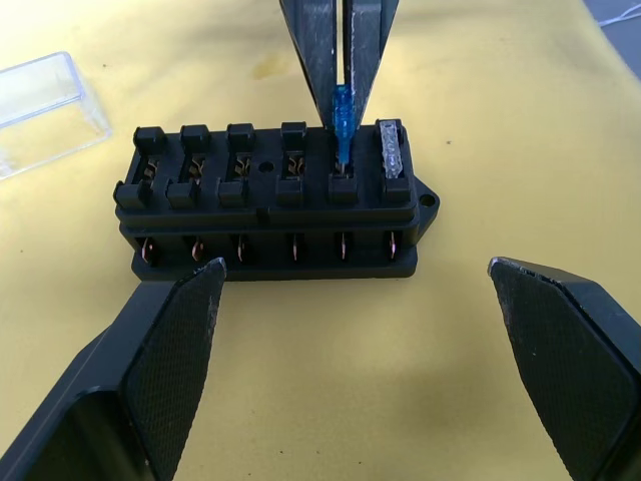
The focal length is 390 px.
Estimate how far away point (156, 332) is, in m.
0.06
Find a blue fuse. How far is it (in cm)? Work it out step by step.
Position in the image: (344, 100)
Edge pixels: (344, 85), (344, 170)
Span in pixels = 170 - 85 = 85 px
True span ≈ 2.2 cm
Depth = focal length · true span / span in pixels = 390 · 2.2 / 85 = 10.1 cm
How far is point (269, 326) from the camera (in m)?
0.11
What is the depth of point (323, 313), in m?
0.12
